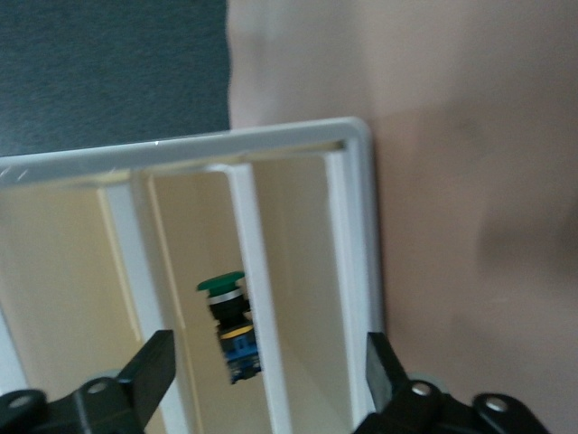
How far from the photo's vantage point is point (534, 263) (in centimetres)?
14.1

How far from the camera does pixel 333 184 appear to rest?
23.6cm

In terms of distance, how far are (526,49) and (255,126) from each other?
1.280 feet

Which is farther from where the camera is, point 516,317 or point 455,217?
point 455,217

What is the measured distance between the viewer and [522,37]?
13.0 cm

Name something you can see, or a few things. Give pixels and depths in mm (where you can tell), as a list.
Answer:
- drawer (207, 271)
- green button (226, 321): 269 mm

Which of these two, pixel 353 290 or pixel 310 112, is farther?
pixel 310 112

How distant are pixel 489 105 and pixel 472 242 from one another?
0.063m

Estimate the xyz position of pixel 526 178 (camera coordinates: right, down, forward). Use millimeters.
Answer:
(93, -17, 138)

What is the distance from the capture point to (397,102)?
0.660 ft

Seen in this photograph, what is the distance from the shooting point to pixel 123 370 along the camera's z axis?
0.394 ft

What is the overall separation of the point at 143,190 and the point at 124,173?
1.7 centimetres

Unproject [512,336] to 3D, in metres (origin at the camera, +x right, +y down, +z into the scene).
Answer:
(0.100, 0.052, 0.157)

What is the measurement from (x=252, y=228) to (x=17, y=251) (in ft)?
0.457

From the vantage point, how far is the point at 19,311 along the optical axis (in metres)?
0.198

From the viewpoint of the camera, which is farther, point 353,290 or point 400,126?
point 353,290

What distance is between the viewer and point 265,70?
402 mm

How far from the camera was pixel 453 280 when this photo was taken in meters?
0.185
